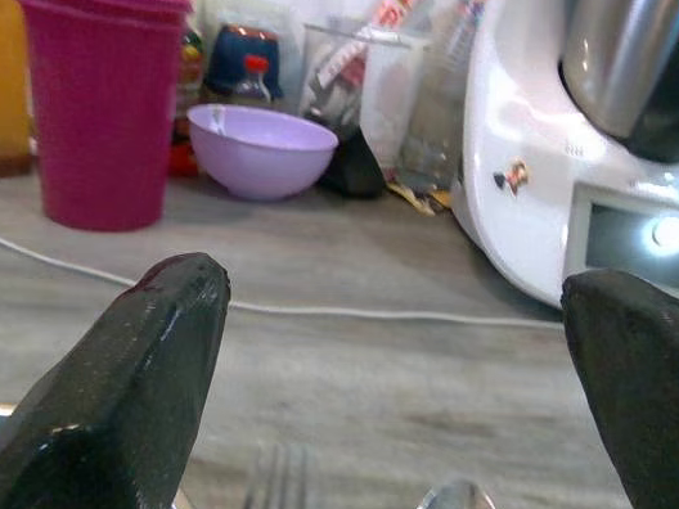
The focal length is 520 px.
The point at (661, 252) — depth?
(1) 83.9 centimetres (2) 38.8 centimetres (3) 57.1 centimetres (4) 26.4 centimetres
2

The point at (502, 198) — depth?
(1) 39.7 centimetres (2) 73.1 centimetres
1

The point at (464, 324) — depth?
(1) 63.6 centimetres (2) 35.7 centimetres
2

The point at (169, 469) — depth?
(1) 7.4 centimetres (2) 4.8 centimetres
1

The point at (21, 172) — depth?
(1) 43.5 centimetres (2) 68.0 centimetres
1

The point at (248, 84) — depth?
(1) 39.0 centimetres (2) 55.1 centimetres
2

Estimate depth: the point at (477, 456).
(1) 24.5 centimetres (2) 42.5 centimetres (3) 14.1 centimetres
1

